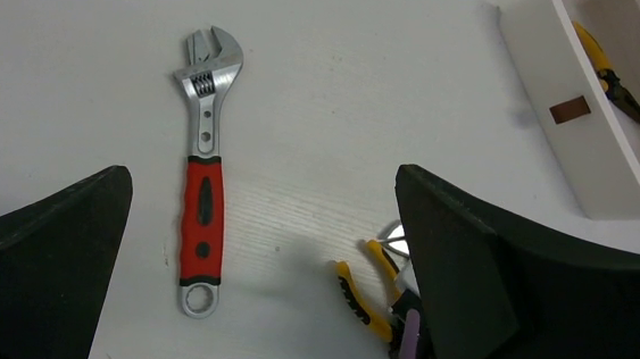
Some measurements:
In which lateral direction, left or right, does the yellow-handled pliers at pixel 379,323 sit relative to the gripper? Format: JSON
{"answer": "right"}
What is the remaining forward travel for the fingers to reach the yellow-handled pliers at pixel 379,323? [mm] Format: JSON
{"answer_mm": 30}
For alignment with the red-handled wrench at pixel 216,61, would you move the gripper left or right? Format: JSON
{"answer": "left"}
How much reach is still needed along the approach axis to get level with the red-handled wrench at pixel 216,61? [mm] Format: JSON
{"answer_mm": 218}
